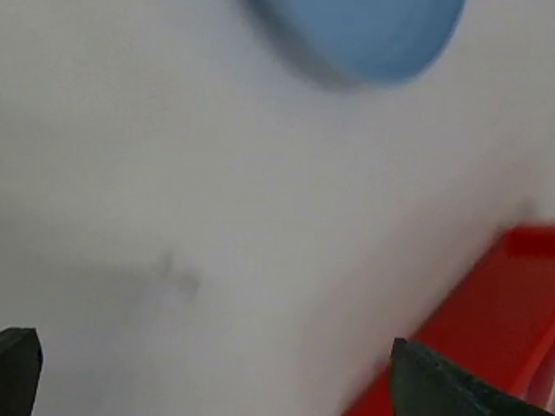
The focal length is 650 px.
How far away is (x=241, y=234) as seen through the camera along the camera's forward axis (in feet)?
0.884

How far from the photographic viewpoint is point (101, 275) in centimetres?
21.5

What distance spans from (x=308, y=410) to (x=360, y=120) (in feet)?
0.480

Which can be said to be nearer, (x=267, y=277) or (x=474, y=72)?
(x=267, y=277)

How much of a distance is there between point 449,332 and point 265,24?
0.212 metres

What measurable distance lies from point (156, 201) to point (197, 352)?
0.204ft

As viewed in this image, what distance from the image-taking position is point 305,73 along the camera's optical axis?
300mm

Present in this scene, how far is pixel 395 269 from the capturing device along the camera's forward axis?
371 mm

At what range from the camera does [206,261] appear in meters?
0.253

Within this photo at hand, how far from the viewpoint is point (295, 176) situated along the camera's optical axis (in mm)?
297

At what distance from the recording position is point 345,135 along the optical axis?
12.87 inches

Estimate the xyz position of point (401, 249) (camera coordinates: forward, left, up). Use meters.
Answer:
(0.377, -0.071, -0.024)

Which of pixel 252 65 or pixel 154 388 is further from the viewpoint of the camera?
pixel 252 65

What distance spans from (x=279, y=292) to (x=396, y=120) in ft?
0.429

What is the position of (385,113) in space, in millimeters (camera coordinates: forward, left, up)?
(356, -56, 49)

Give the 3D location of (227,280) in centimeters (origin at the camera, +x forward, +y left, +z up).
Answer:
(26.3, 2.0, -3.0)

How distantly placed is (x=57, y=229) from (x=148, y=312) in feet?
0.158

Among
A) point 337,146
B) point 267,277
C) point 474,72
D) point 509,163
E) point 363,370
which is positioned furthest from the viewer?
point 509,163

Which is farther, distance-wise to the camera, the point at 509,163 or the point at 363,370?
the point at 509,163

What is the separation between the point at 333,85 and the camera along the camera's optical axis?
12.51 inches

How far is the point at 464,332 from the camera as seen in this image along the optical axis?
38.0 cm

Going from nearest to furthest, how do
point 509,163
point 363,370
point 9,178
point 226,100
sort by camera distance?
point 9,178 → point 226,100 → point 363,370 → point 509,163

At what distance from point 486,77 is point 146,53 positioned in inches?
11.68
